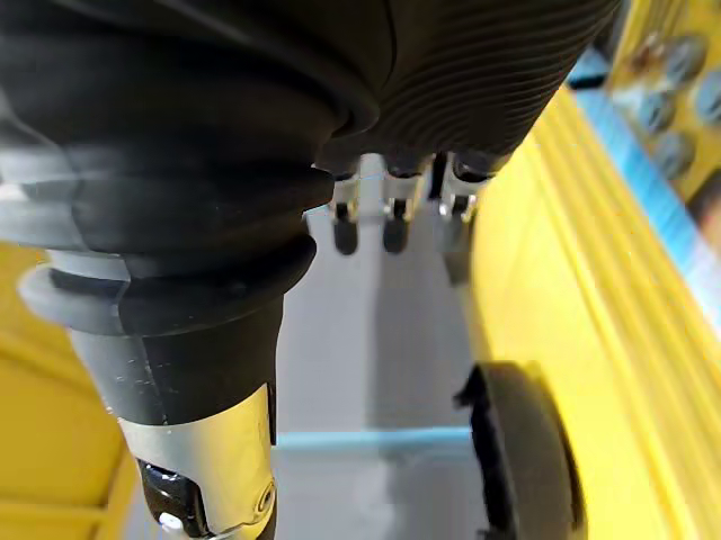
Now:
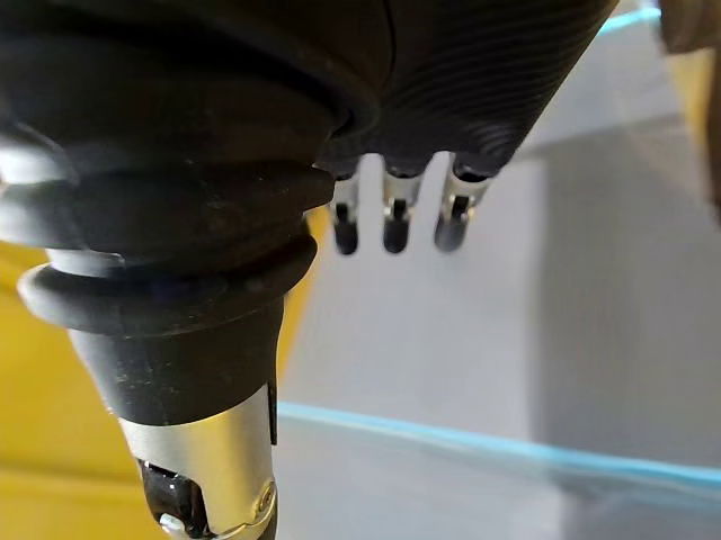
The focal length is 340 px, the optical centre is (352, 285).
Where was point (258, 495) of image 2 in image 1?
on the gripper
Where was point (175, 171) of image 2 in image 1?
on the gripper
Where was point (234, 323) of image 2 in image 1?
on the gripper
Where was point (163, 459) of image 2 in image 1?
on the gripper
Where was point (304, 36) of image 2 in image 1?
on the gripper
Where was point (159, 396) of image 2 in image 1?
on the gripper
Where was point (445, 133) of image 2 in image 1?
on the gripper
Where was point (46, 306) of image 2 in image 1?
on the gripper
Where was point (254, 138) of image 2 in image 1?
on the gripper
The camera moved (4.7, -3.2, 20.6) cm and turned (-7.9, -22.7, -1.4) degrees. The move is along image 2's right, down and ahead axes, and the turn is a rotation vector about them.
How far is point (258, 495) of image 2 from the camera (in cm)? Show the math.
In image 1: it moves with the camera, so can't triangulate
Depth ≈ 9.9 cm
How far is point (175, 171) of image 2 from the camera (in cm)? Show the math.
In image 1: it moves with the camera, so can't triangulate
Depth ≈ 4.9 cm
